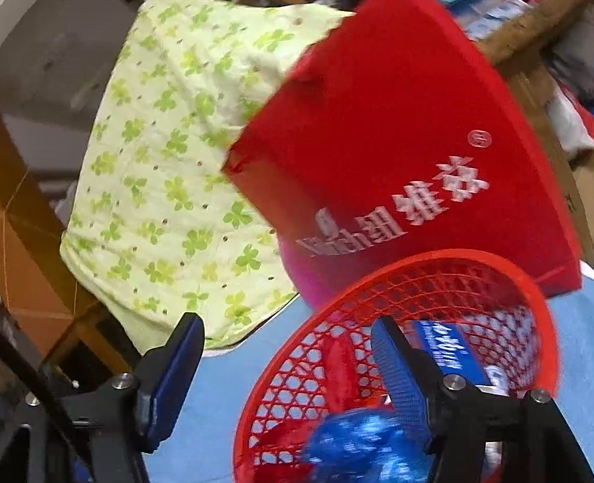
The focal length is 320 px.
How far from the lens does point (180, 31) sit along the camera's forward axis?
0.981 meters

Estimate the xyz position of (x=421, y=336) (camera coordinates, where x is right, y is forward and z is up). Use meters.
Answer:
(0.105, 0.242, -0.080)

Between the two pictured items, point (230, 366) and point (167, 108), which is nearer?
point (230, 366)

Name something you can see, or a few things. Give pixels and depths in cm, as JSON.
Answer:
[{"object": "blue packet", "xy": [447, 347], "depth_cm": 22.3}, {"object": "blue foil", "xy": [361, 453], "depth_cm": 14.1}, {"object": "basket", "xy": [434, 277], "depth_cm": 27.0}]

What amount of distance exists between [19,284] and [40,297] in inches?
5.77

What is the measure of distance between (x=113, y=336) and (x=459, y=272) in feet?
4.531

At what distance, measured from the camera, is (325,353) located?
0.285m

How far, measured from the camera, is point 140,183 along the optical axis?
3.876 ft

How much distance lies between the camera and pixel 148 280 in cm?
117.0

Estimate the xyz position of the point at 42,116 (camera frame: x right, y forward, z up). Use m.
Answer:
(-2.579, 2.225, 1.249)

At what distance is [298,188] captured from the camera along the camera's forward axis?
0.331m

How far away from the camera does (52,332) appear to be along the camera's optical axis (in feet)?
3.408

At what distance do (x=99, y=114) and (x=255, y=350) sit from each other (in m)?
1.241

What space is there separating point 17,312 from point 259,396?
1.495 metres

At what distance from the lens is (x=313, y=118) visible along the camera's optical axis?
26.3cm

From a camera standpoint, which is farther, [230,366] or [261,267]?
[261,267]

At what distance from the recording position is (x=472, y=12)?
38.2cm

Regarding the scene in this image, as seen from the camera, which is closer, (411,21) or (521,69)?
(411,21)
